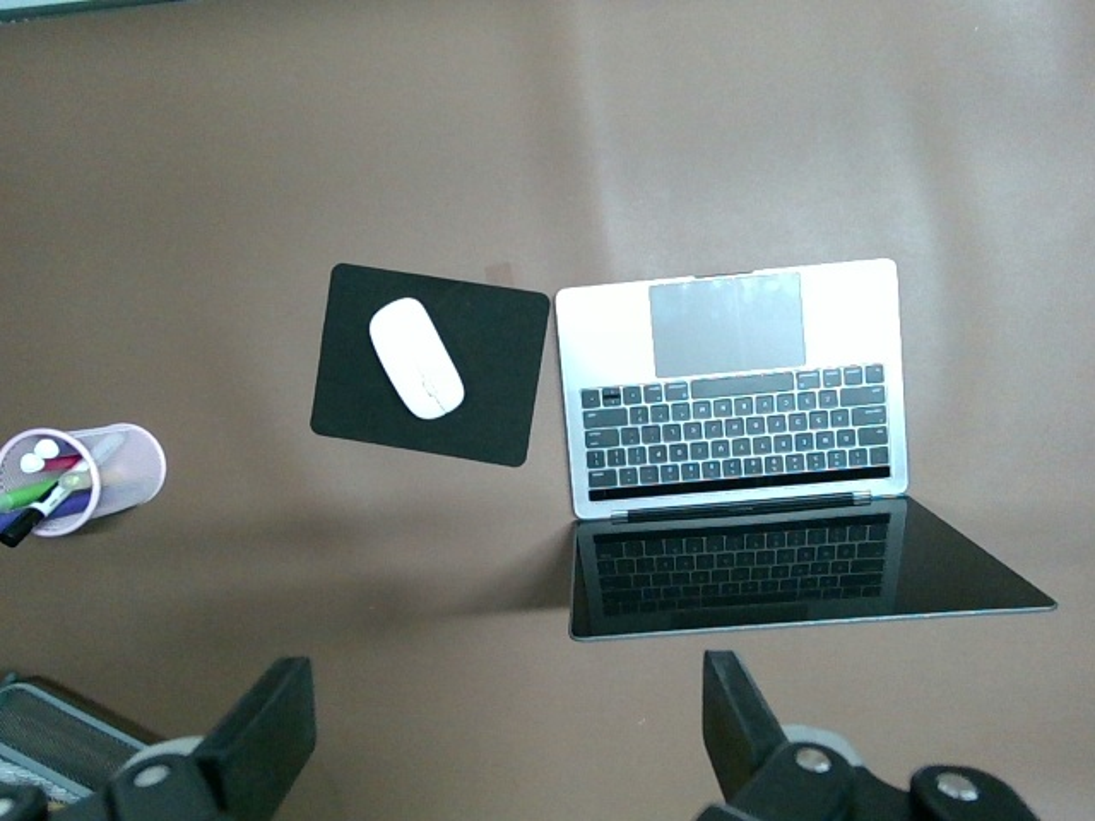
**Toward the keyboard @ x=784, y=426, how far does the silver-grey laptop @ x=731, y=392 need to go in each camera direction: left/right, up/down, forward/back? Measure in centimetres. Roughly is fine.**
5 centimeters right, then 3 centimeters down, then 0 centimeters back

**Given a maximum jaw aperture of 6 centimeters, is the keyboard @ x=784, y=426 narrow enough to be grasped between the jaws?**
No

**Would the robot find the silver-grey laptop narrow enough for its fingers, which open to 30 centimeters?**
Yes

